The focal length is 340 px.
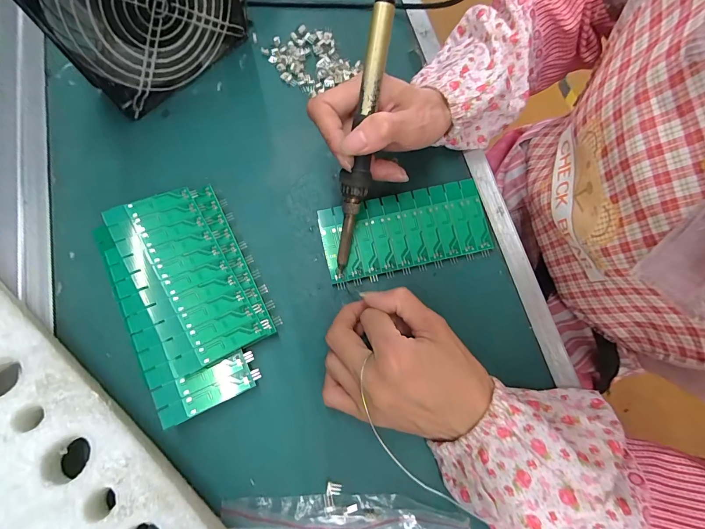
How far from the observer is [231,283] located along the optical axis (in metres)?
0.262

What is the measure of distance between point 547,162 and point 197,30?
344 mm

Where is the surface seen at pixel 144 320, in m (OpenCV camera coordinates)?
(-0.150, 0.040, 0.247)

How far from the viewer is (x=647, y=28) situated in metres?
0.209

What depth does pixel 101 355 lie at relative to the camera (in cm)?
26.4

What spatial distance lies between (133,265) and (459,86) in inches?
11.04

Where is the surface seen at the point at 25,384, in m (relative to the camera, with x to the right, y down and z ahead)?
(-0.206, 0.076, 0.216)

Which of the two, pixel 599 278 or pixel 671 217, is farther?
pixel 599 278

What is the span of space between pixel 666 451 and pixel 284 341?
0.262 meters

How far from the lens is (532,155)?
1.176 ft

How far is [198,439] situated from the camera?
248 mm

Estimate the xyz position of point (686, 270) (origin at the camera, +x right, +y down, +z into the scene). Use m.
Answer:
(0.184, 0.004, 0.189)

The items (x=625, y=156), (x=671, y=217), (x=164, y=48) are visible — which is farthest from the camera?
(x=164, y=48)

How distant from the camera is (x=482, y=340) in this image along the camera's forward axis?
0.276 metres

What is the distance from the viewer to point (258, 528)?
233 mm

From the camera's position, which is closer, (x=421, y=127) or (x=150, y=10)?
(x=421, y=127)

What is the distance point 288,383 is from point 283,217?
0.138 meters

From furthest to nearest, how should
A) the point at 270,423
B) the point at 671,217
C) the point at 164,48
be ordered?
1. the point at 164,48
2. the point at 270,423
3. the point at 671,217

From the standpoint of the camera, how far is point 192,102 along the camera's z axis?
333mm

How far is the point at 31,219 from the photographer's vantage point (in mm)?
290

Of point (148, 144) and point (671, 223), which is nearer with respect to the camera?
point (671, 223)

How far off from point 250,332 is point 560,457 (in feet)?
0.680

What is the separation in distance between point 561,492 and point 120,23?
422 millimetres
